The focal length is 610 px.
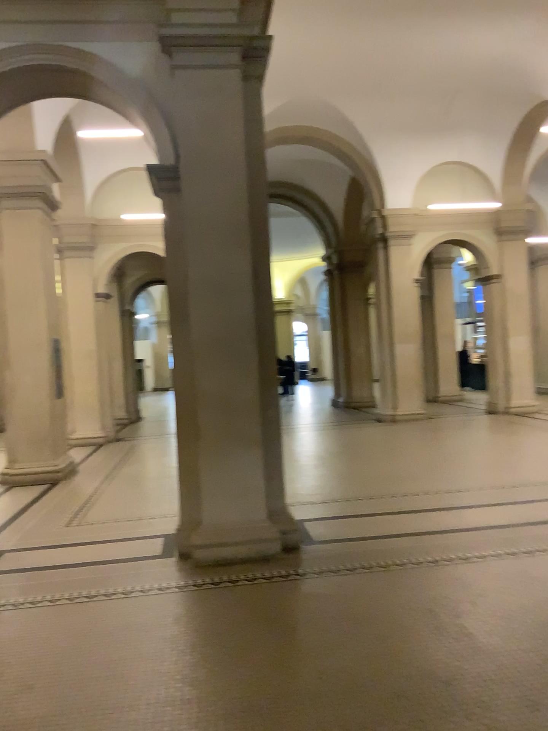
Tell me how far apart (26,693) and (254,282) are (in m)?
3.10

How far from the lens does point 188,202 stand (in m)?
4.85

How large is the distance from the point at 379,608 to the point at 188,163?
3.57 m

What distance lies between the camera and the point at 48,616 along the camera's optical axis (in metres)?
3.83

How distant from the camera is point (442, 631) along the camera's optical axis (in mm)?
3330

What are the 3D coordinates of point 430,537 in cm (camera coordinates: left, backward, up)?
(-127, -488, -144)

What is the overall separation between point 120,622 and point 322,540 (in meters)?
1.86

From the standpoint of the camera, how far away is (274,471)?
4.93m

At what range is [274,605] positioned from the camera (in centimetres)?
381

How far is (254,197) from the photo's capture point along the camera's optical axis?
4863 mm

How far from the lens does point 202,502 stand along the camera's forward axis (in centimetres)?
486

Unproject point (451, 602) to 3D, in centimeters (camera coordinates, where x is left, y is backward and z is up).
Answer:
(-109, -369, -149)

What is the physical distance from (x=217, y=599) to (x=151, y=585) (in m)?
0.58

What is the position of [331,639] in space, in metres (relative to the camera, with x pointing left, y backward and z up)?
(-0.32, -3.32, -1.54)

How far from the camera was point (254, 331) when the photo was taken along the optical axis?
4.84 m

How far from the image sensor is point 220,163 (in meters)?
4.88

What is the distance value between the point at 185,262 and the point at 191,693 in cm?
307

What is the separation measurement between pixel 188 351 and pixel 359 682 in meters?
2.77
